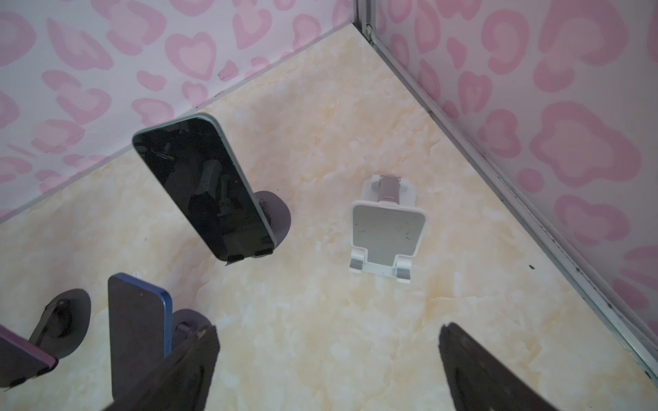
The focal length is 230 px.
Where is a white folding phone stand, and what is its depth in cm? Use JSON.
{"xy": [389, 221], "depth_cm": 20.1}
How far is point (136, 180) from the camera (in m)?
0.377
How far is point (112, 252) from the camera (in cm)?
34.1
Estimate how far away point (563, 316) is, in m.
0.226
